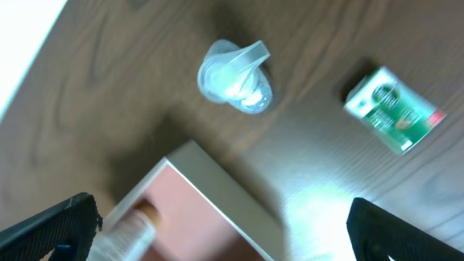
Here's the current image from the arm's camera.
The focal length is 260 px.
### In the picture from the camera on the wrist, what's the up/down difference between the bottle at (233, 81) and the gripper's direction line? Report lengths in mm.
Up 18 millimeters.

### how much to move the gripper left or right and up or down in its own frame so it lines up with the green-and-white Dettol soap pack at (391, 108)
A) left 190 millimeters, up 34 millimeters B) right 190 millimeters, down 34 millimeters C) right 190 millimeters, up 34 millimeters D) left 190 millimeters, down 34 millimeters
B)

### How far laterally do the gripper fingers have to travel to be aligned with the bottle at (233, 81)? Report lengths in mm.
Right 10 millimeters.

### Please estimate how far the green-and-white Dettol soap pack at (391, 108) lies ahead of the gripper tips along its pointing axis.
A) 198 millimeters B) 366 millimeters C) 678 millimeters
A)

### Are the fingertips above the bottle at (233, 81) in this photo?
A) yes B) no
B)

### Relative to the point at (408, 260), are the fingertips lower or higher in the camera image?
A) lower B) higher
B)

